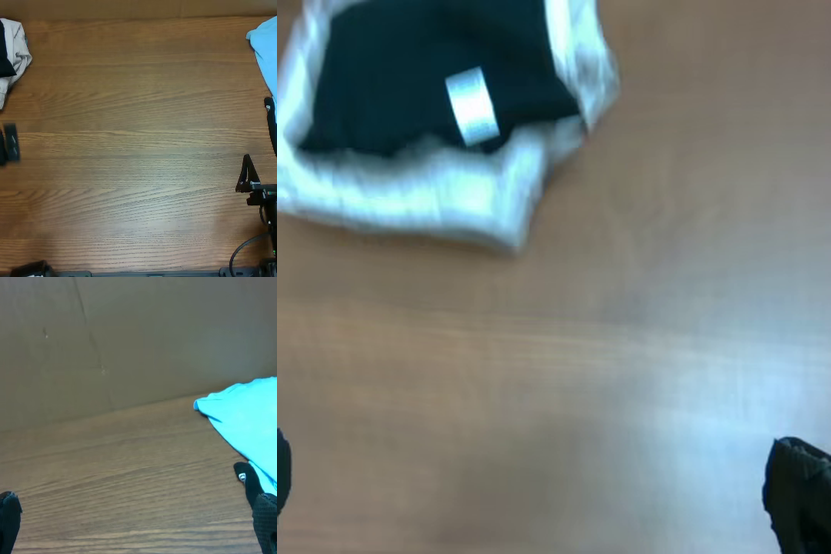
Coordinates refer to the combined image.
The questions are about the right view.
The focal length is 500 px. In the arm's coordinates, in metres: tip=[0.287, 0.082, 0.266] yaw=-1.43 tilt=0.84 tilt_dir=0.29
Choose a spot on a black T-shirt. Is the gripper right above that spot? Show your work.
Black T-shirt: pixel (406, 69)
Spot straight below the gripper: (592, 466)
Error right in the image ≈ -0.113 m
Error up in the image ≈ 0.257 m
Image right, in the arm's axes = (cos(yaw), sin(yaw)) = (cos(-1.43), sin(-1.43)) = (0.140, -0.990)
Image up, in the arm's axes = (-sin(yaw), cos(yaw)) = (0.990, 0.140)
Move = error right × image right + error up × image up = -0.113 × (0.140, -0.990) + 0.257 × (0.990, 0.140) = (0.239, 0.148) m
Target = tip + move = (0.287, 0.082) + (0.239, 0.148) = (0.526, 0.230) m
Length of the move = √(0.239² + 0.148²) = 0.281 m
Lined up (within 0.02 m)? 0.281 ≥ 0.02, so no
